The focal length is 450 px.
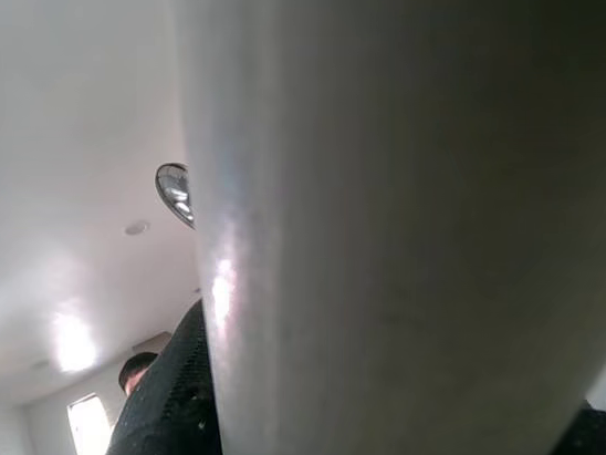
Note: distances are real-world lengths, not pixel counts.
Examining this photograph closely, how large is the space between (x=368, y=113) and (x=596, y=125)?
0.070 ft

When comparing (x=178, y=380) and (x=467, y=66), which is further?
(x=178, y=380)

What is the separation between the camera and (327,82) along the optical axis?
0.140 ft

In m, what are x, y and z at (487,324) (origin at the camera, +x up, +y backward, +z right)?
(-0.011, -0.051, 0.021)

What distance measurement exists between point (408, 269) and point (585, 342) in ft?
0.089

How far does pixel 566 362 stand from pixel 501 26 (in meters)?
0.042

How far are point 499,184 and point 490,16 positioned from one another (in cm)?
1.5

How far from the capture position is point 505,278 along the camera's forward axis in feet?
0.160

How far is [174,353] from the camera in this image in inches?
2.59

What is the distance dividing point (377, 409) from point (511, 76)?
4.0cm

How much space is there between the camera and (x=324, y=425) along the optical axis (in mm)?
58

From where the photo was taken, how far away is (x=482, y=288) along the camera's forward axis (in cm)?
4.9

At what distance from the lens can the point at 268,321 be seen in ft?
0.178

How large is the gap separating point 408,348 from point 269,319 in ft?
0.055

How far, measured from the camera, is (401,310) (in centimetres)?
5.0

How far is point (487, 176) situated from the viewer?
0.044 m

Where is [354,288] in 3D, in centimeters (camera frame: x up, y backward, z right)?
(-0.7, -5.0, 0.6)

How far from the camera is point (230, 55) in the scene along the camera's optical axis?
46 mm

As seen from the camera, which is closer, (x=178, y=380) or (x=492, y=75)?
(x=492, y=75)

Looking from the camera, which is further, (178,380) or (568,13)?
(178,380)

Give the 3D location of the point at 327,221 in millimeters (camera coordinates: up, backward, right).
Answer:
(1, -47, 3)
